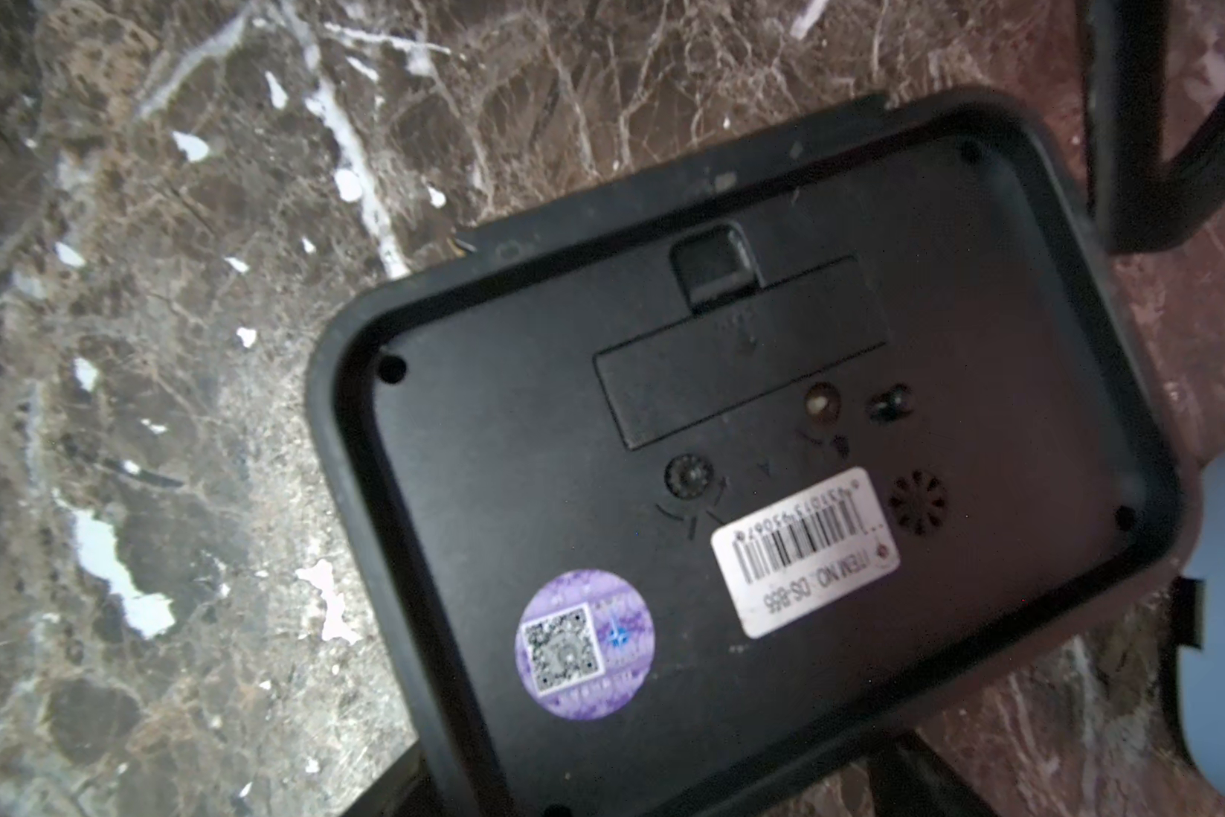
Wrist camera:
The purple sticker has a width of 0.9 in.
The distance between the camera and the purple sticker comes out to 3.3 in.
